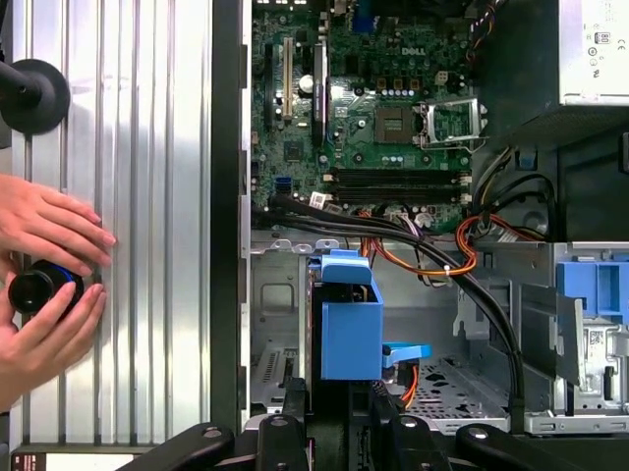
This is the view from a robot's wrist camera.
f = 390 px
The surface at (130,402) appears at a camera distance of 44.0 centimetres.
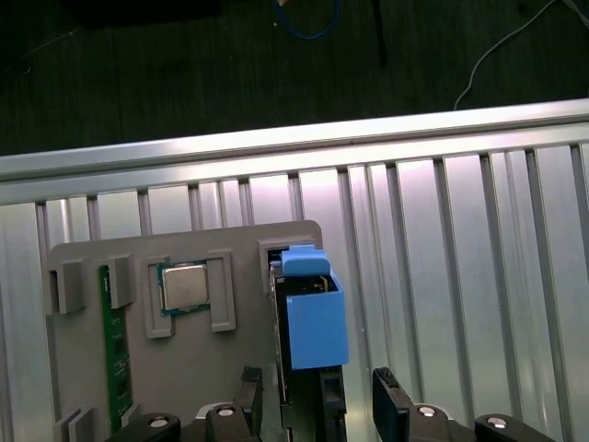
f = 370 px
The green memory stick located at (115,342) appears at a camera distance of 25.5 centimetres.
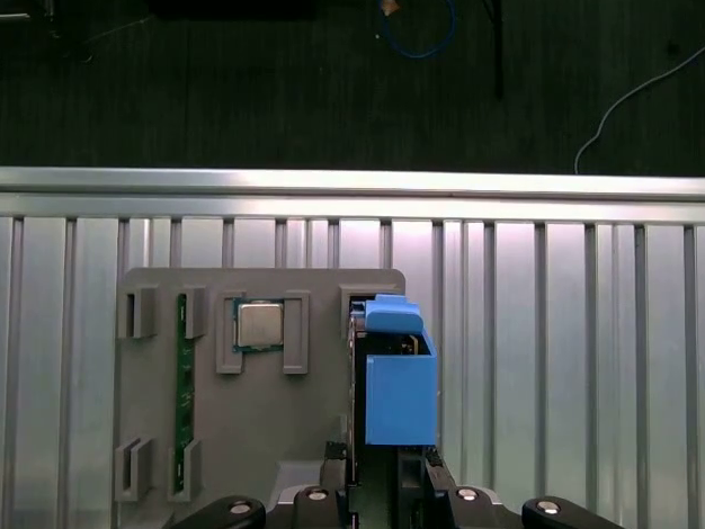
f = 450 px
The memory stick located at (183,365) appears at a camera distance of 30.3 centimetres.
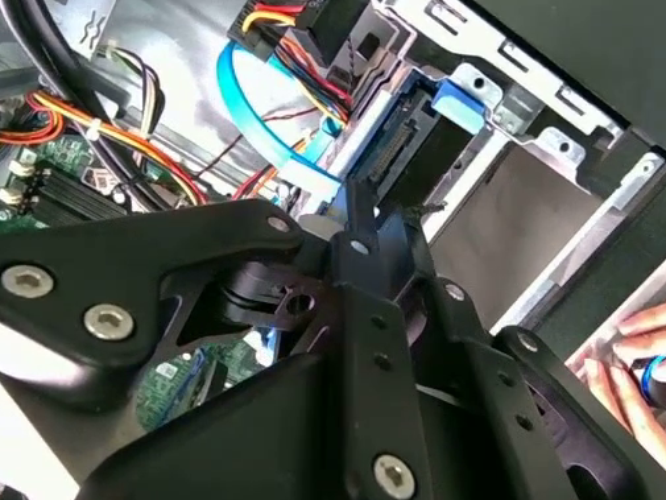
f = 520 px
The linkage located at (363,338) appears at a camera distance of 8.6 centimetres.
